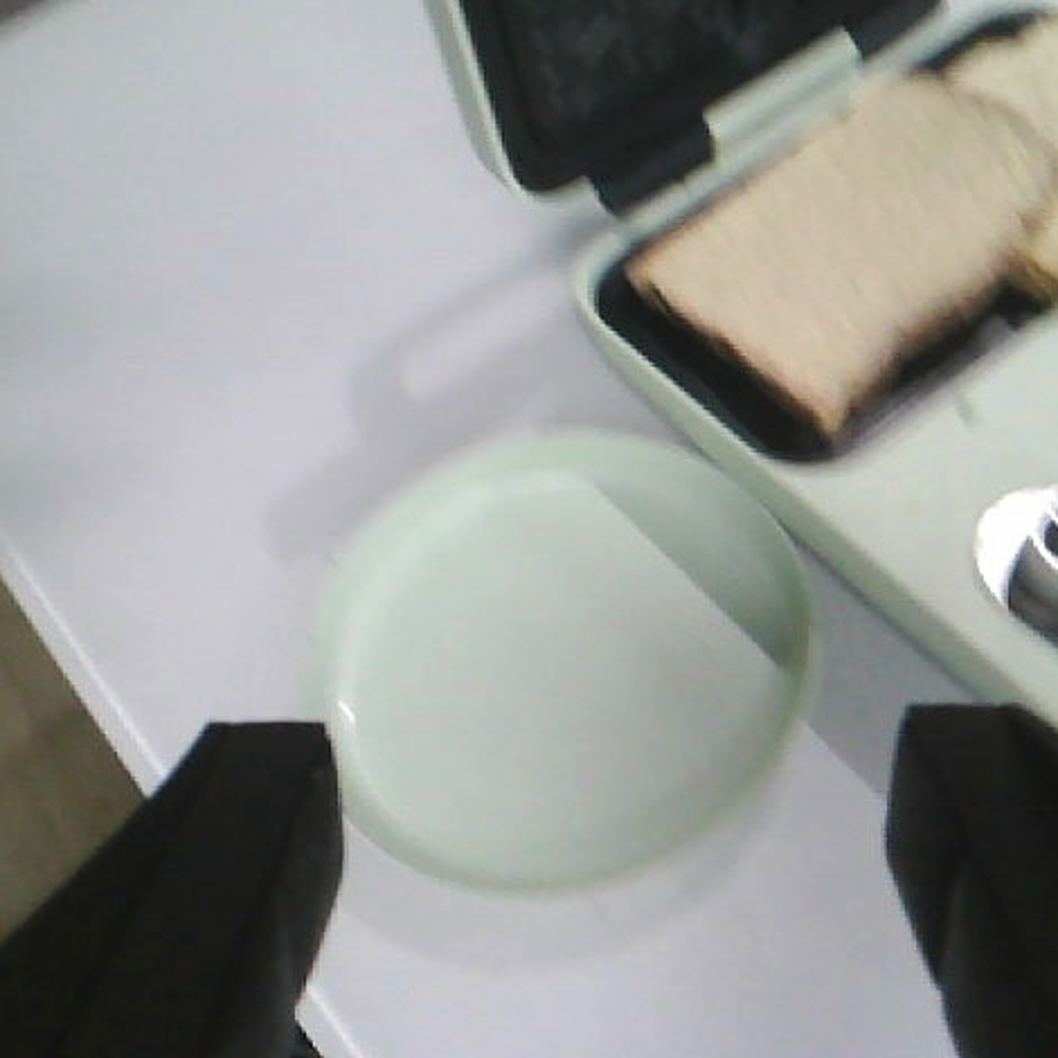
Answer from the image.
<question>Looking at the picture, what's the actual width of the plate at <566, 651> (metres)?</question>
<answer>0.176 m</answer>
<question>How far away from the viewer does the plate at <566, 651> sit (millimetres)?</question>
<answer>It's about 402 mm away.</answer>
